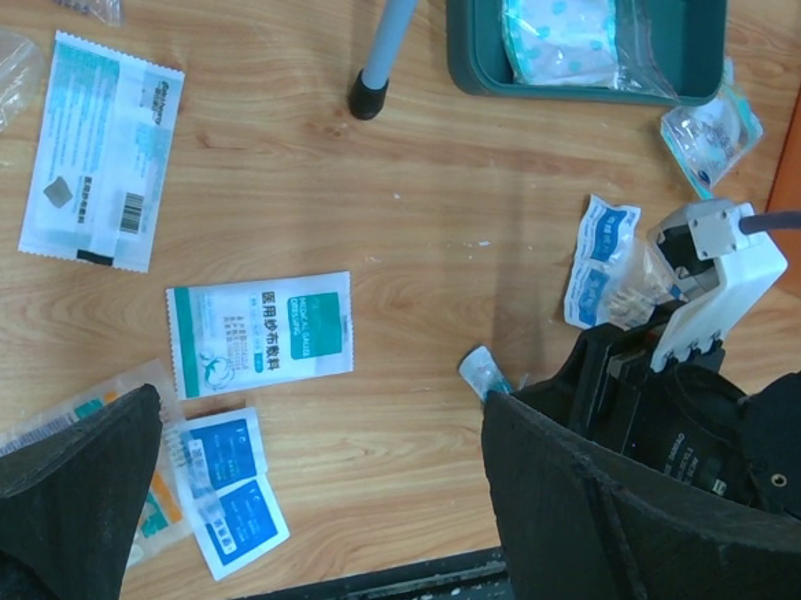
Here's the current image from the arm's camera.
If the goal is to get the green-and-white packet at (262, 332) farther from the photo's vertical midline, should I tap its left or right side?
Right

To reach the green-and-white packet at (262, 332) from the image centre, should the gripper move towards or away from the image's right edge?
Away from

